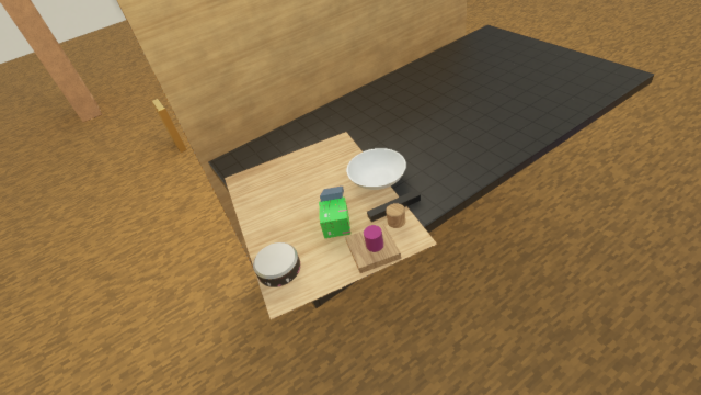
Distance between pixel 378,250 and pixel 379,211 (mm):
104 mm
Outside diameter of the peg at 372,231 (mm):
34 mm
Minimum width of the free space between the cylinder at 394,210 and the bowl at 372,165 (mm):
61 mm
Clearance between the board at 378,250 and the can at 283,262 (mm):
97 mm
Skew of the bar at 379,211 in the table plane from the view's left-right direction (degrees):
24 degrees
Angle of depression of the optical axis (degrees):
42 degrees
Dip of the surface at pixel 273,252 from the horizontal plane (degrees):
0 degrees
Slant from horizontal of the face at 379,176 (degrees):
0 degrees
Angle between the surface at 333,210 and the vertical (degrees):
90 degrees
